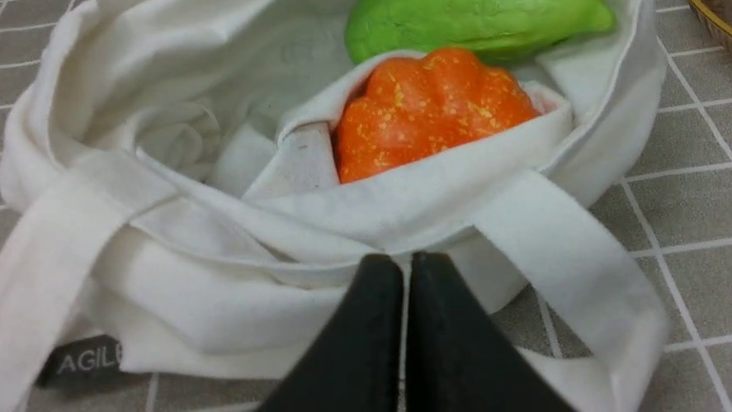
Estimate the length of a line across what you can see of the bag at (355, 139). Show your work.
True size ~ 21.2 cm
Opposite edges: (4, 139), (646, 139)
Size in pixels = 646 - 4 = 642 px
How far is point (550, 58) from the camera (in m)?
0.291
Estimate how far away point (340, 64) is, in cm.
33.1
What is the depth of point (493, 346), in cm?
8.7
